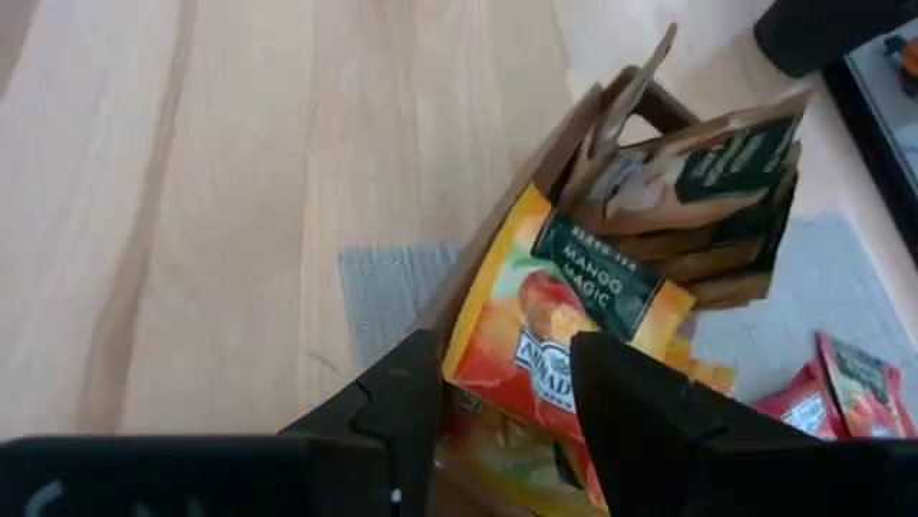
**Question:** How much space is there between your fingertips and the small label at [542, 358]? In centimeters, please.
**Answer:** 1.2

